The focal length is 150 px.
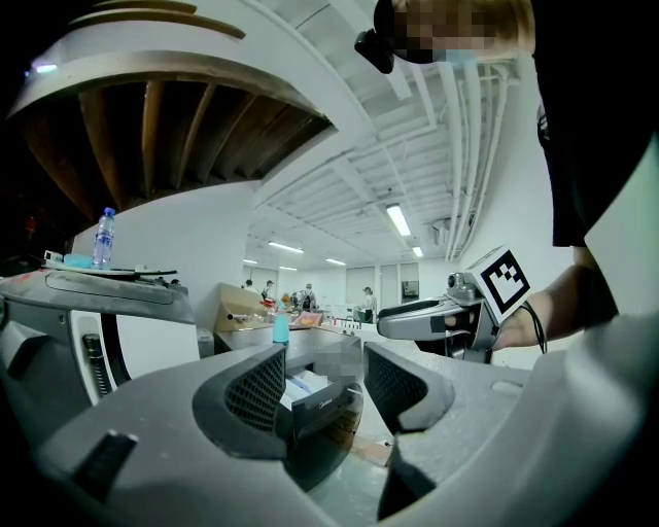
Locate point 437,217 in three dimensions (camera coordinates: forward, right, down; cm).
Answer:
(275.2, 220.0, -97.2)

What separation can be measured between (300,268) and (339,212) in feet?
10.982

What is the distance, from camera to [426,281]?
4.799 m

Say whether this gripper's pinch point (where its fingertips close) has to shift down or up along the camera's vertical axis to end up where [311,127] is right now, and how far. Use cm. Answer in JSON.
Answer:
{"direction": "up", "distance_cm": 135.8}

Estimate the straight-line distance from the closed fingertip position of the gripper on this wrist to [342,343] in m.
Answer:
0.692

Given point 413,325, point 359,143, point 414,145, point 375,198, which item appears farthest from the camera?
point 375,198

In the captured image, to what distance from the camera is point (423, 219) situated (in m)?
2.893

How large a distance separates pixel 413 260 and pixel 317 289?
141.49 inches

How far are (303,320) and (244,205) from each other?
9.614 ft

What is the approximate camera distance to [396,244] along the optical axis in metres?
4.265

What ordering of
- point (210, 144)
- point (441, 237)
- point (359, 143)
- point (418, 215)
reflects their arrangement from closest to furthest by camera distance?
point (210, 144)
point (359, 143)
point (418, 215)
point (441, 237)

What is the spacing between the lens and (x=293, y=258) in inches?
198.18

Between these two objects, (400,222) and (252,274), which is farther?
(252,274)

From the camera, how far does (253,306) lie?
5.380ft

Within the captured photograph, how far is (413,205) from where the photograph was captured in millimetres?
2463

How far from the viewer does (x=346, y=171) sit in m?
1.634

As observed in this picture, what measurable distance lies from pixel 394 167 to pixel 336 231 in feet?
7.633

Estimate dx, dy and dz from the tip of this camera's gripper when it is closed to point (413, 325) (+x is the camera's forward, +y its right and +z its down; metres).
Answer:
(0.054, 0.090, 0.018)

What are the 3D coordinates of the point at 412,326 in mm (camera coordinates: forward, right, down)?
(164, 97, 73)

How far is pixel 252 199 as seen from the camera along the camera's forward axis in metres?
1.893

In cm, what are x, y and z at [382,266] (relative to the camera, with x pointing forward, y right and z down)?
(548.2, 191.7, 4.2)

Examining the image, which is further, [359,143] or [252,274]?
[252,274]

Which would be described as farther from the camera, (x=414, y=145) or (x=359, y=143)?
(x=414, y=145)

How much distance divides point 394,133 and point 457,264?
204.43 inches

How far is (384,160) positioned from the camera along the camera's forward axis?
1624 mm

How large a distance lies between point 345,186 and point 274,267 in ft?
13.957

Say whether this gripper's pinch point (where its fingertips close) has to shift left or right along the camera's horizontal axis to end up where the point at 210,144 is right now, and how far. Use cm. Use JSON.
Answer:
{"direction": "left", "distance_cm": 89.9}
